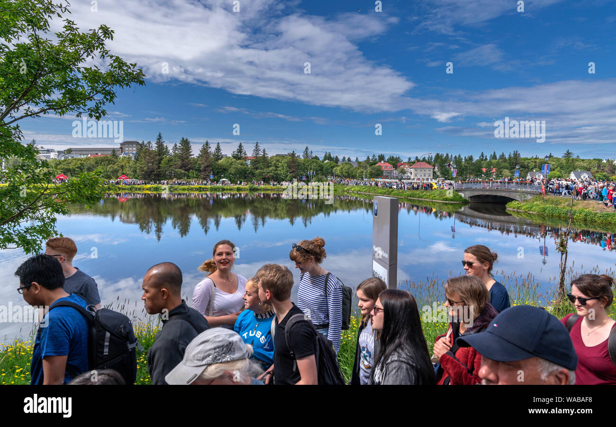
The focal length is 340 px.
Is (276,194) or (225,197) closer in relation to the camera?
(225,197)

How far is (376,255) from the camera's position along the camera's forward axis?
555 centimetres

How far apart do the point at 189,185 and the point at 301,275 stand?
77763mm

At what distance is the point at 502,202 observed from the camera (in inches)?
2207

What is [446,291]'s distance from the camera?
8.44 feet

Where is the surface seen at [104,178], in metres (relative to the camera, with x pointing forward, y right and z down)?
(6.96, -4.17, -0.72)

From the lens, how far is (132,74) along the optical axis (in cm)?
662

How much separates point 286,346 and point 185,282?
12.3m

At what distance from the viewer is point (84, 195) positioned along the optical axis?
631cm

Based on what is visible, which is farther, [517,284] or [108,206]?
[108,206]

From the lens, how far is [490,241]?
23.3m

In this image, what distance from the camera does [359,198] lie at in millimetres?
63250

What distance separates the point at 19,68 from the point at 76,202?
2492 millimetres

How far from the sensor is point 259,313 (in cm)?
301

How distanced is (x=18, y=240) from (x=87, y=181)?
1.43m

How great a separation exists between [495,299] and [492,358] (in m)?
2.06

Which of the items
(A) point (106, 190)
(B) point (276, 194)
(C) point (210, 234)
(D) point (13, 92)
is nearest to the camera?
(D) point (13, 92)

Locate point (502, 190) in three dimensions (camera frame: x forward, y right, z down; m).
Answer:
(42.09, 24.11, -2.83)

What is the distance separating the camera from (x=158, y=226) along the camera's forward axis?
30.5 m

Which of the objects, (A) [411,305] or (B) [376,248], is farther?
(B) [376,248]

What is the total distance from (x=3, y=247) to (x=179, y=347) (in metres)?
5.65

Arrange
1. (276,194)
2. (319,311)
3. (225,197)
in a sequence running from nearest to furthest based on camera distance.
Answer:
1. (319,311)
2. (225,197)
3. (276,194)

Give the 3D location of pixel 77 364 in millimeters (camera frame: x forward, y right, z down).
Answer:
(2324, -1585, 1034)
